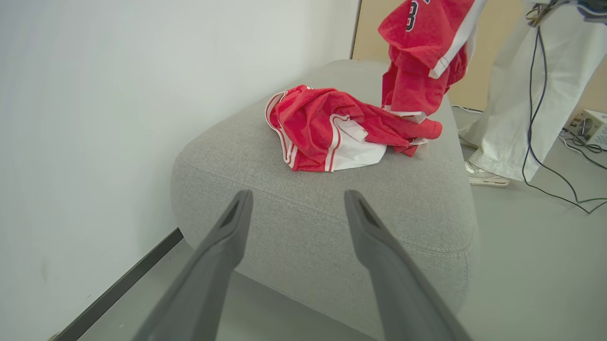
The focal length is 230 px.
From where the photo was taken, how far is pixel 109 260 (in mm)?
530

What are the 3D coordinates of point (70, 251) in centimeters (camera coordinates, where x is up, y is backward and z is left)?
(-14.2, -43.7, 47.2)

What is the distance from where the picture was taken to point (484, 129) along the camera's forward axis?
0.90m

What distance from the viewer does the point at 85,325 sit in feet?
1.65

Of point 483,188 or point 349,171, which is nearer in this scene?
point 349,171

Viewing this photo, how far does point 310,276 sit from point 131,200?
1.514 ft

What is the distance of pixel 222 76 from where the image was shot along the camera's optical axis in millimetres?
667

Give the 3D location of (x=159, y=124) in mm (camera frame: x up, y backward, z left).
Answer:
(134, -537, 342)

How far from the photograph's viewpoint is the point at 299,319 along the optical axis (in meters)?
0.55

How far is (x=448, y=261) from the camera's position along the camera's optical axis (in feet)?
1.01

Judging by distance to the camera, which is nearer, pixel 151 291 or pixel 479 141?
pixel 151 291

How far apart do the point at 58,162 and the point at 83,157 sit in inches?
1.61

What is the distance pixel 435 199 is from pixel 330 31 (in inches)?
52.54

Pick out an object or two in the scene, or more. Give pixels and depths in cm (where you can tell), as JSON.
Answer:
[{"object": "shoe", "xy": [483, 174], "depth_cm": 97.5}, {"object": "seat", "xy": [308, 228], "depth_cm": 35.5}, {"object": "striped garment", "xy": [327, 132], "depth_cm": 35.2}, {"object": "numbered garment", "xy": [417, 57]}, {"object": "dark cable", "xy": [530, 134]}]

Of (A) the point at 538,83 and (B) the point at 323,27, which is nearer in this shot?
(A) the point at 538,83

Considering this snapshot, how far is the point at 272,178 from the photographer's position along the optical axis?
0.39 metres

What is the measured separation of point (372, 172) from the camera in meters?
0.38

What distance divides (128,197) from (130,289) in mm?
268
